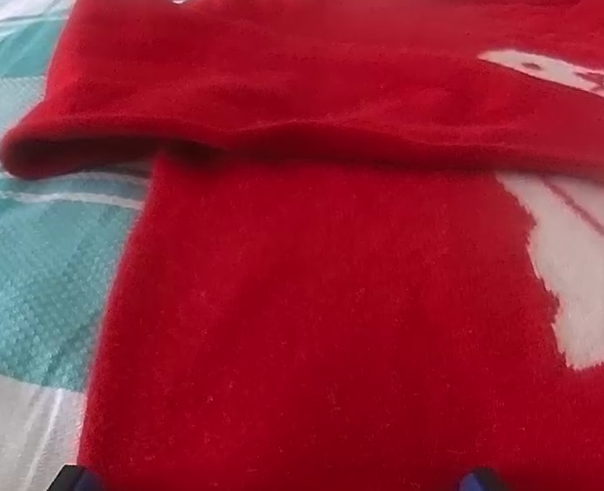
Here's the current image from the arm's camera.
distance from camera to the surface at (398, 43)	25.2 cm.
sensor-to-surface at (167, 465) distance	10.2 cm.
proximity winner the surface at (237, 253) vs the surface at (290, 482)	The surface at (290, 482).
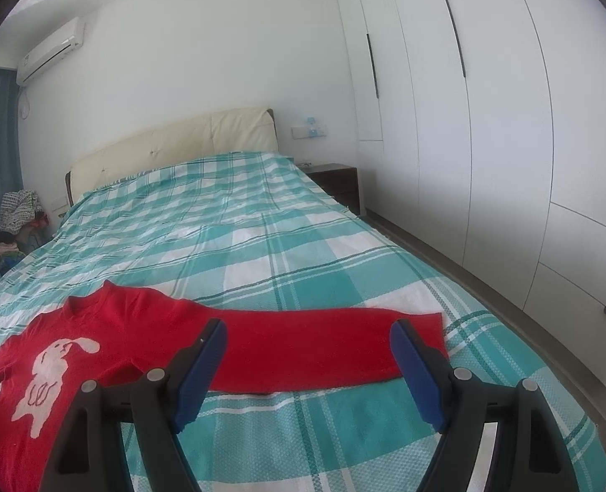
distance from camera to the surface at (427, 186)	118.6 cm.
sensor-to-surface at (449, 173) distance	100.1 cm.
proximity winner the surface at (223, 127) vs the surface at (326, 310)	The surface at (326, 310).
